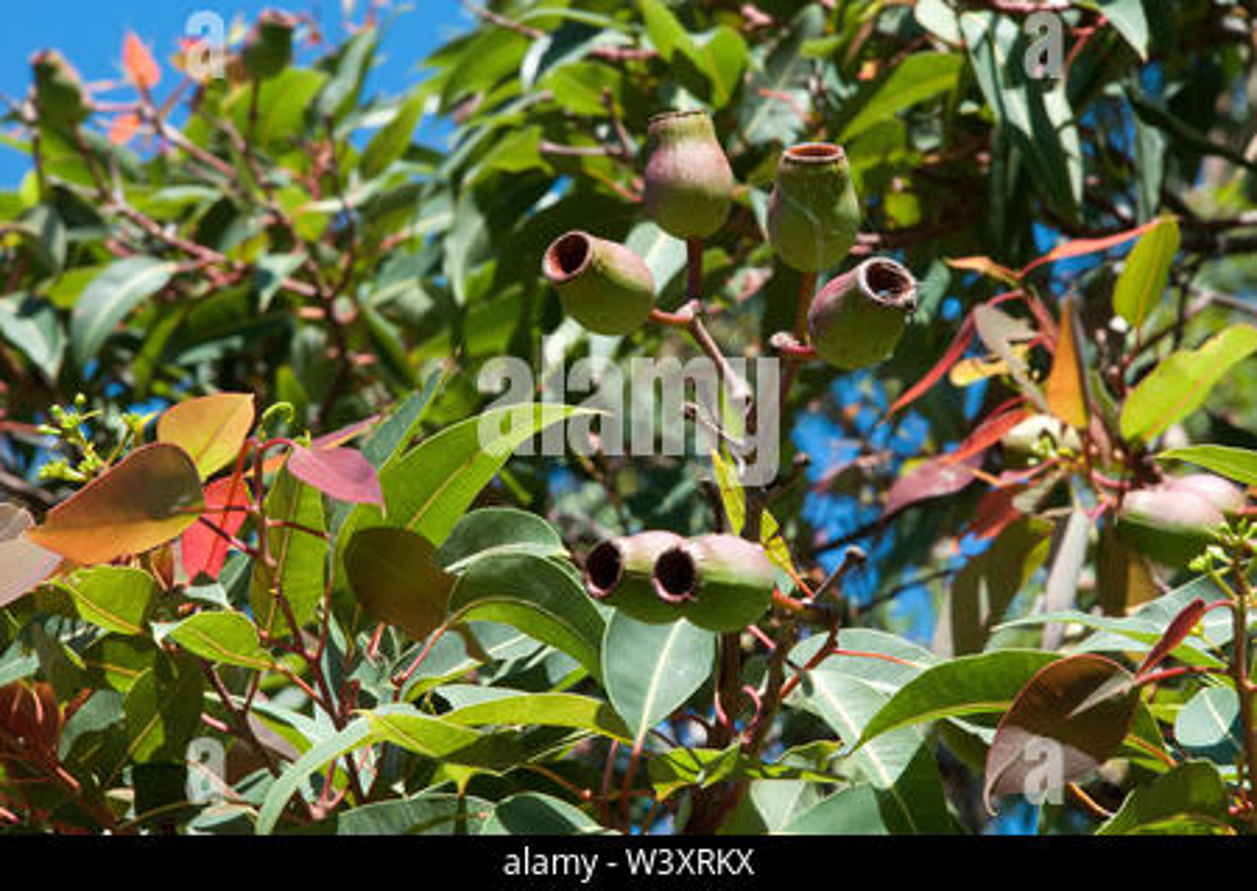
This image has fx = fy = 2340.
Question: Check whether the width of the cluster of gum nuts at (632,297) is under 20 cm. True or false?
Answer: true

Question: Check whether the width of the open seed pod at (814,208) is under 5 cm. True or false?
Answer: true

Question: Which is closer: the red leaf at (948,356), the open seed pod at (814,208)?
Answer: the open seed pod

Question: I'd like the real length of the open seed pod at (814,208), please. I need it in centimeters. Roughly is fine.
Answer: 3 cm

